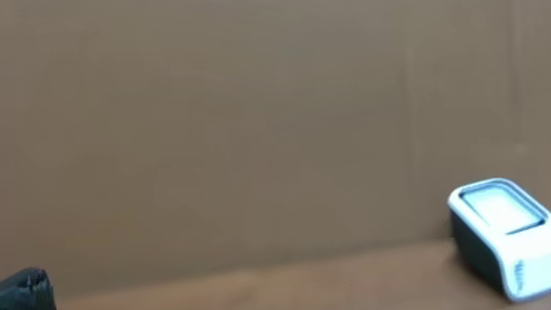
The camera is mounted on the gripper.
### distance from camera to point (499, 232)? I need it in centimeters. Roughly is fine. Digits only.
51

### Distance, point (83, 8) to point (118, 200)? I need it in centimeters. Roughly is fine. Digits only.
26

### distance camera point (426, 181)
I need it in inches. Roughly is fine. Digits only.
26

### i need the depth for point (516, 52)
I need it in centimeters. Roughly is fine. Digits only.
60

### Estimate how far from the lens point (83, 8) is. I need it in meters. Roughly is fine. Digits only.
0.61

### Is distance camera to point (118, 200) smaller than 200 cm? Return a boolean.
true

